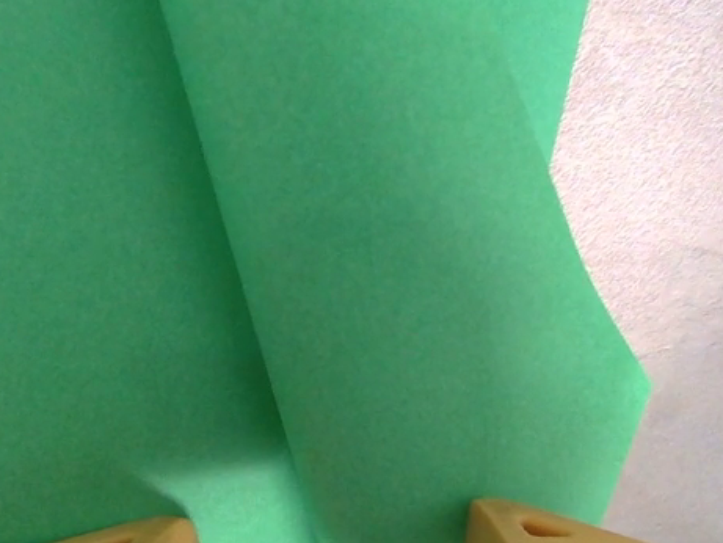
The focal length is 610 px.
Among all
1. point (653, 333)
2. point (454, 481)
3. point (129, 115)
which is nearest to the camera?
point (129, 115)

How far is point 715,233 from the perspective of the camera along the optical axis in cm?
11.3

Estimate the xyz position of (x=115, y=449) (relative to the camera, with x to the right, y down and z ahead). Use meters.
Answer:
(-0.033, 0.023, 0.077)

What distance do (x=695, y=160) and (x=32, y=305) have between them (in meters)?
0.101

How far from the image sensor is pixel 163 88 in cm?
7.1

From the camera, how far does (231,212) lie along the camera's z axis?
0.242ft

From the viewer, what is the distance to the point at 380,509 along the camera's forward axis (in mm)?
88

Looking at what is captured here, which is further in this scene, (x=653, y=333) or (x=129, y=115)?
(x=653, y=333)

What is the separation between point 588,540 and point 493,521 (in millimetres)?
12

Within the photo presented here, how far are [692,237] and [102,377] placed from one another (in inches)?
3.86

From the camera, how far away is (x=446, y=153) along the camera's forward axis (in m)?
0.076

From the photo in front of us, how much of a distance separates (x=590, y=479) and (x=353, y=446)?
0.050 m

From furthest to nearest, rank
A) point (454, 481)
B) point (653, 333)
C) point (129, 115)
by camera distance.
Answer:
point (653, 333)
point (454, 481)
point (129, 115)

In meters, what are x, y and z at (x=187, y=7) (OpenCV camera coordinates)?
(-0.019, -0.028, 0.066)

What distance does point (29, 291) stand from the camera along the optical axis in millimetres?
69

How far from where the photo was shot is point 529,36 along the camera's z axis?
8.0 centimetres

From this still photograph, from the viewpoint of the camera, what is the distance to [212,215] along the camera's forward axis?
76mm

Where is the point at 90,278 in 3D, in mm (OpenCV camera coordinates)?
(-33, 1, 72)

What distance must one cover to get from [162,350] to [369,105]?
40mm

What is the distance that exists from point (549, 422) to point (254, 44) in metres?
0.071

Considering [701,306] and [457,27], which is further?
[701,306]

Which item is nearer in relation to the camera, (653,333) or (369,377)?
(369,377)

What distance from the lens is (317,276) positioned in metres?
0.076
